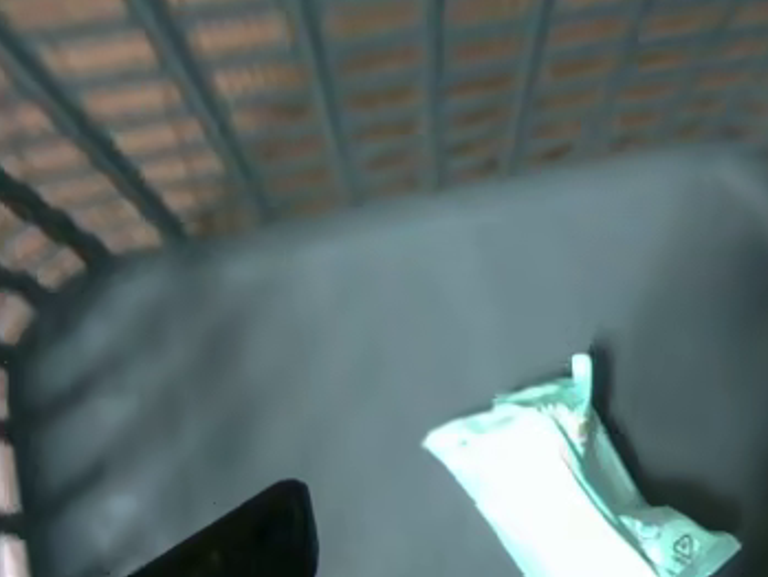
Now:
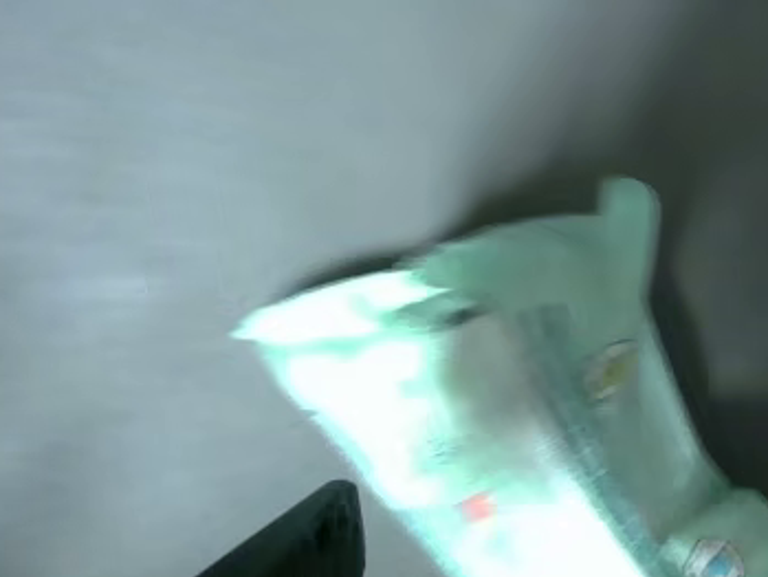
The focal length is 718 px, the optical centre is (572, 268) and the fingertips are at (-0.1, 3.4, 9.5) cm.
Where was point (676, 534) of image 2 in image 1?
[626, 514]
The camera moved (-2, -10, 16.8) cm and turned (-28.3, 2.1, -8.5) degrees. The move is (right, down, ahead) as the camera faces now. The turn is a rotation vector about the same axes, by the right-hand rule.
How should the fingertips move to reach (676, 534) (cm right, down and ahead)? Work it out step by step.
Same point in image 1: (626, 514)
Lens distortion: small
Corrected for the turn = (626, 514) rotated by (28.3, -2.1, 8.5) degrees = (588, 154)
Parallax in y = 154 - 534 = -380 px
Pixels from centre = 154 - 268 = -114 px
Depth = (focal length × move down - pixels from centre × move ahead) / parallax = (718 × (-10) - (-114) × 16.8) / (-380) = (-7180 - (-1915.2)) / (-380) = -5264.8 / (-380) = 13.9 cm
Right of the camera = (x - centre x) × depth / focal length = (676 - 572) × 13.9 / 718 = 2.0 cm
Down from the camera = (y - centre y) × depth / focal length = (534 - 268) × 13.9 / 718 = 5.1 cm
Offset = (right, down, depth) - fingertips = (2.0, 5.1, 13.9) - (-0.1, 3.4, 9.5) = (2.1, 1.7, 4.4) cm
Would the fingertips close on that exact spot? no
